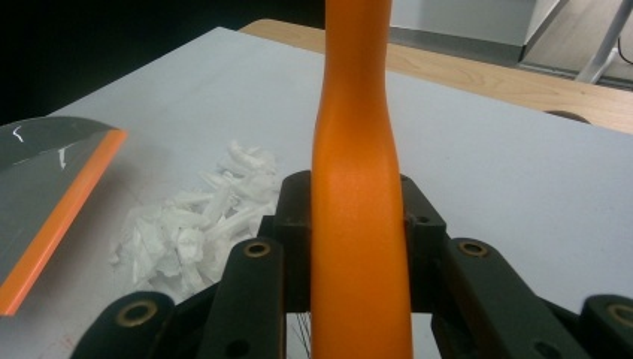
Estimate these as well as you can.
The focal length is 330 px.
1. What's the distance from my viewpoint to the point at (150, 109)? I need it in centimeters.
About 41.8 centimeters.
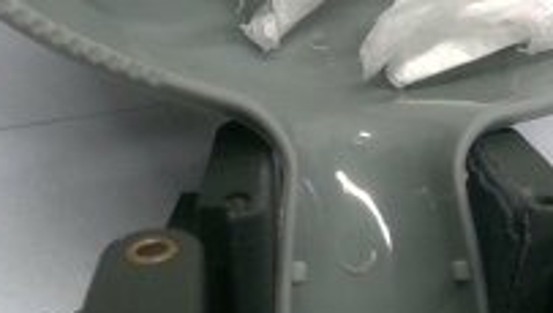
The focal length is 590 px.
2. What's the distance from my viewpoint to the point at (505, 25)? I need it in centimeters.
About 10.0 centimeters.
